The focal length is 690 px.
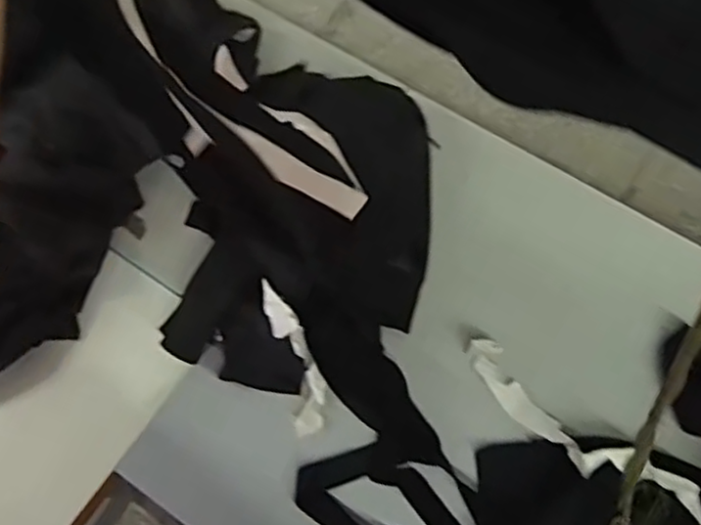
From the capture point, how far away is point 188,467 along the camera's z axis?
29.14 inches

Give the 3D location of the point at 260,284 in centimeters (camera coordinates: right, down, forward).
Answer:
(-9.7, 2.4, 74.5)

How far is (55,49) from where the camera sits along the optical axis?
0.45 meters

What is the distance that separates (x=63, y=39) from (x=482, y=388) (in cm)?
53.6

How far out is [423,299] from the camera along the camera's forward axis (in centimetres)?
79.9

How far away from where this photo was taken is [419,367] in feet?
2.53

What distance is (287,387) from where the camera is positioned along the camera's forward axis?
757 millimetres

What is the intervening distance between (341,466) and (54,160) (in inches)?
18.44

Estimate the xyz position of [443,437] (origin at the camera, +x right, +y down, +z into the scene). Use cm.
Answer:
(9.9, 18.8, 74.1)

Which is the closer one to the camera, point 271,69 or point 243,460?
point 243,460

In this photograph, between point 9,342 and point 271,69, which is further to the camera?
point 271,69

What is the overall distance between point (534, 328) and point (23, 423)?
22.67 inches

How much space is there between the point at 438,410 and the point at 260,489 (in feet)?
0.68

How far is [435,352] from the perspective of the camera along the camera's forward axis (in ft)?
2.54

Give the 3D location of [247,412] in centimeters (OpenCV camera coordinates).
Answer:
(-11.4, 16.6, 75.6)

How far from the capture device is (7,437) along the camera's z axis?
74.4 centimetres

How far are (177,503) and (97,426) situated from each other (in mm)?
128

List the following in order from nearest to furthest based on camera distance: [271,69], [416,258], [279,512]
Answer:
[279,512], [416,258], [271,69]

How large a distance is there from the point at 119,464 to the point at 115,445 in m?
0.02

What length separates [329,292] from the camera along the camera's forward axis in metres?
0.76

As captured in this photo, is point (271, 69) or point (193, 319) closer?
point (193, 319)

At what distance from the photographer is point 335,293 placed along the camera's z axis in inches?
30.09

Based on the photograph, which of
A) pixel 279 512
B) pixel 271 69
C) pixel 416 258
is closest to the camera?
pixel 279 512
